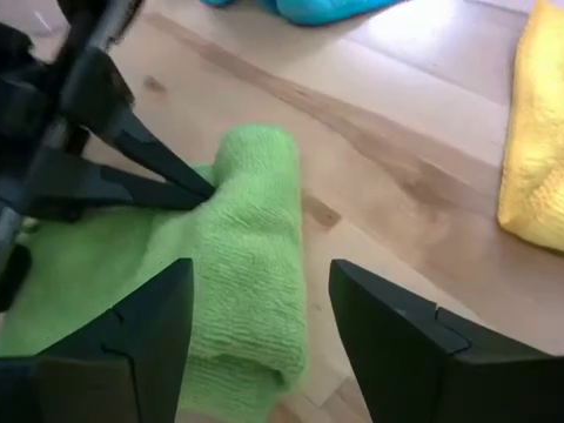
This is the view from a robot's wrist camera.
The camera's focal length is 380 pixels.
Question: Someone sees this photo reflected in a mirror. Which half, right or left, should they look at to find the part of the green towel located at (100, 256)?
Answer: Right

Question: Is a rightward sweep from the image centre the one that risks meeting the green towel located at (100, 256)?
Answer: No

